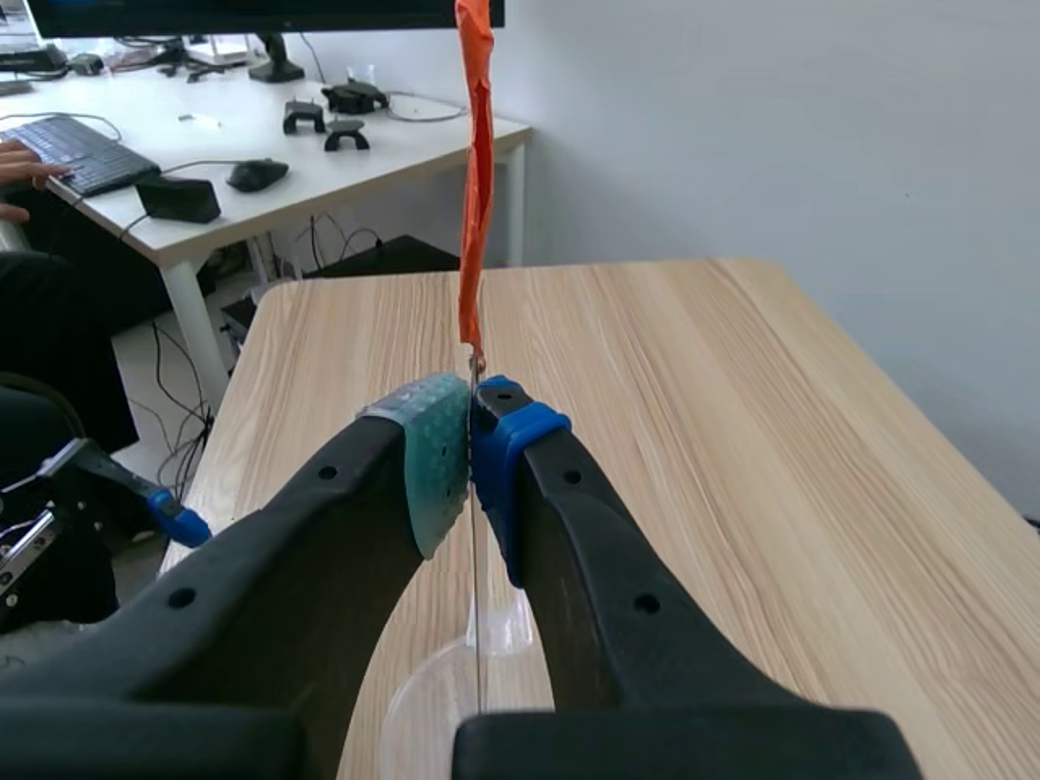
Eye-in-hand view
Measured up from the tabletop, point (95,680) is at 12in.
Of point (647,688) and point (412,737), point (412,737) is lower.
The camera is 14in above the tabletop.
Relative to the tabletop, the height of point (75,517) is 4in.
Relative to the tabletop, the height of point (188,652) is 12in.
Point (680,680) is 12in above the tabletop.
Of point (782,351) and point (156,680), point (782,351) is lower.
